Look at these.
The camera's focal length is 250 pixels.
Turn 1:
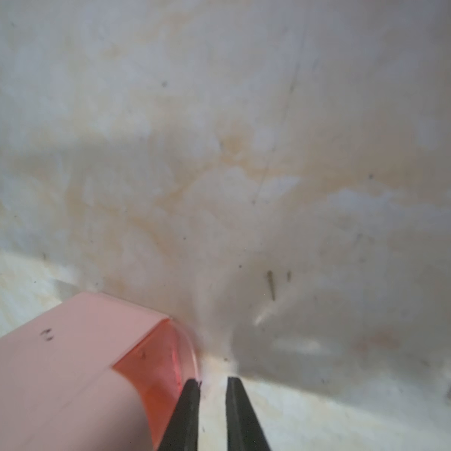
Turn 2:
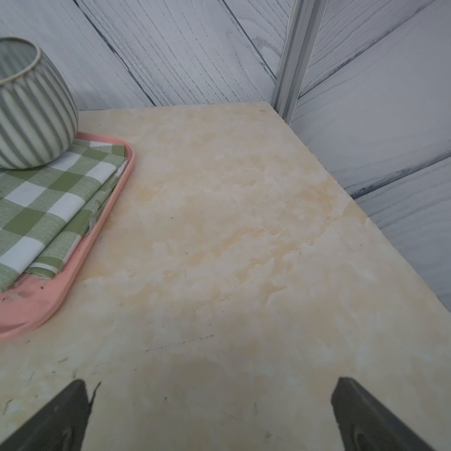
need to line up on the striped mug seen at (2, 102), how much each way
17.7 centimeters to the left, then 8.6 centimeters up
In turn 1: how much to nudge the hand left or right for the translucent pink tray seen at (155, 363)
2.4 centimeters to the left
